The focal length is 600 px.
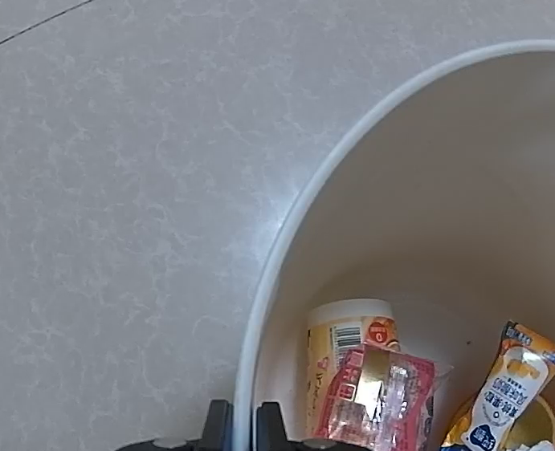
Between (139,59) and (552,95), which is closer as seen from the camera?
(552,95)

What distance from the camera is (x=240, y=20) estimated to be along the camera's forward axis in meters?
0.479

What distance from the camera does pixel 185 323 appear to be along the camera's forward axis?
0.406m

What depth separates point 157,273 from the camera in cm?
41.5

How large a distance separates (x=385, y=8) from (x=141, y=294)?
30.2 centimetres

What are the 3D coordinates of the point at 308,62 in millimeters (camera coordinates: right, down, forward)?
(25, -126, 471)

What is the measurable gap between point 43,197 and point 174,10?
0.595ft

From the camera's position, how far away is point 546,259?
281mm

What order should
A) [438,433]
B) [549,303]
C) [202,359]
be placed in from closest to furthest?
[549,303], [438,433], [202,359]

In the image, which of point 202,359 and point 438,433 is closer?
point 438,433

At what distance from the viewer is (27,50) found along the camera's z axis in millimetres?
458

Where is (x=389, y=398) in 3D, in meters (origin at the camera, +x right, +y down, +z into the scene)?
(0.060, 0.091, 0.321)

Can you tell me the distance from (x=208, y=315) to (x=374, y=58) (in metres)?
0.236

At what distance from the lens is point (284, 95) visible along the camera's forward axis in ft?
1.511

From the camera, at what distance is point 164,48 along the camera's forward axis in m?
0.466

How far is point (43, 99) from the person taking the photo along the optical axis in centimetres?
44.7

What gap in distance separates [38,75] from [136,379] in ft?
0.807

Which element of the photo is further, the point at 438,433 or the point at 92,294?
the point at 92,294

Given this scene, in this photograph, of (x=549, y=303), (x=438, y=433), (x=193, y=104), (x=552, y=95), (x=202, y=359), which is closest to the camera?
(x=552, y=95)

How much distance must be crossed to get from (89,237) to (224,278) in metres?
0.098

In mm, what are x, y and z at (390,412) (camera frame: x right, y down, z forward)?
(61, 98, 318)

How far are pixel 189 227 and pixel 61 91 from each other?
0.149m

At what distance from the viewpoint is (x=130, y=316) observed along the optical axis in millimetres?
404
